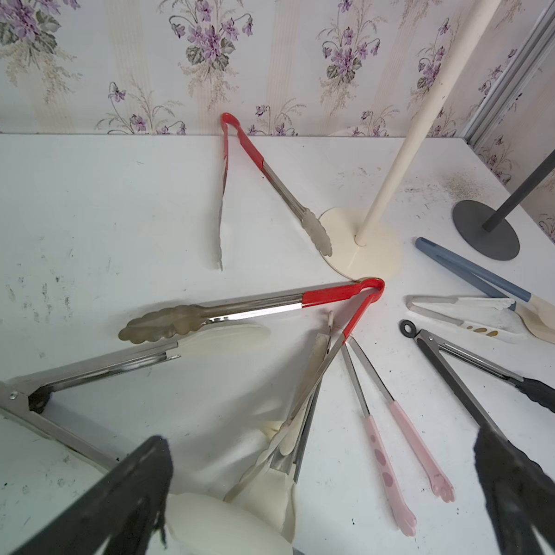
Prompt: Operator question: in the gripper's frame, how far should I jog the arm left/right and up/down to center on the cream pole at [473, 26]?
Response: Right: 12.2 cm / up: 14.2 cm

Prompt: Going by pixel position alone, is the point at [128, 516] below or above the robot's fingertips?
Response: Below

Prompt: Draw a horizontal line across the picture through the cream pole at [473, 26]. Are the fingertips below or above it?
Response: Below

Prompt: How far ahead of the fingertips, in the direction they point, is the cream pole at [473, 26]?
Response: 25.1 cm

